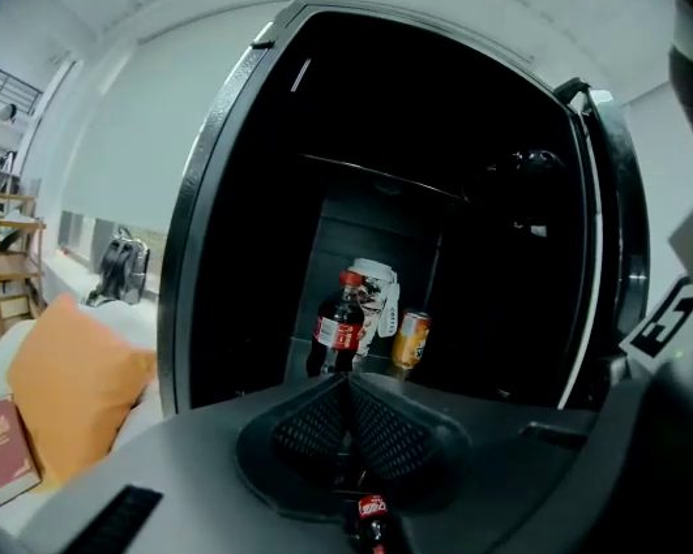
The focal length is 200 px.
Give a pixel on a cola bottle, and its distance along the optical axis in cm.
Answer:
(341, 326), 22.6 cm

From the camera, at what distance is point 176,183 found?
0.659 m

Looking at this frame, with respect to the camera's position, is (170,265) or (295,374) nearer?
(170,265)

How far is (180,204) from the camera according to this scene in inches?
3.92

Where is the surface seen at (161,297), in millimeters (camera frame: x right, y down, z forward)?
(-123, 14, 101)

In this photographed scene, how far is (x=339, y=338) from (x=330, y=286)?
19.8 centimetres

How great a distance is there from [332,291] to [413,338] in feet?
0.621

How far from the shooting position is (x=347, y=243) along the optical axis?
41.4 cm

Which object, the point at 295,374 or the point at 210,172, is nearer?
the point at 210,172

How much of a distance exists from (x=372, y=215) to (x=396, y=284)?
0.526 feet

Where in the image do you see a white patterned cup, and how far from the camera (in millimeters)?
(379, 300), 349 millimeters

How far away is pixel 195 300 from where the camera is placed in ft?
0.339

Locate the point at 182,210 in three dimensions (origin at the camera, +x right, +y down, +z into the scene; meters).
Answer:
(-0.105, -0.043, 0.100)

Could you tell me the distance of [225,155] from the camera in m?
0.101

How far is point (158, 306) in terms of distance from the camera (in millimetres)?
101

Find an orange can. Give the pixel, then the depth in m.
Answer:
(411, 338), 0.361 m

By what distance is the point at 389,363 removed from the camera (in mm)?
393

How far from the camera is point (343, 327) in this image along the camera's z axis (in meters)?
0.227

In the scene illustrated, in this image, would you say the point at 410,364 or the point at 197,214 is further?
the point at 410,364

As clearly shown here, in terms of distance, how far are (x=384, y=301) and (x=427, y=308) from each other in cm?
12.8
